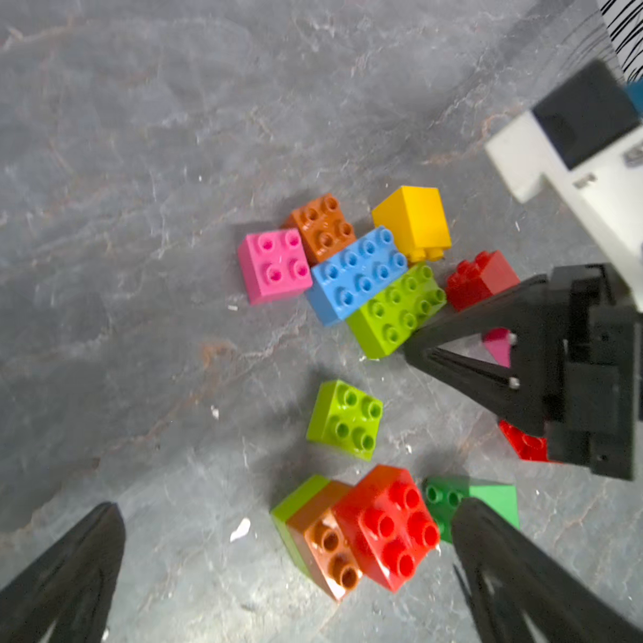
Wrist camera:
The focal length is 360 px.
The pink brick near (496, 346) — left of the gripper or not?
No.

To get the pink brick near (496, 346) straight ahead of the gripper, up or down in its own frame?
Down.

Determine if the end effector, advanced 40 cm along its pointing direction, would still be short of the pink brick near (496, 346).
No.

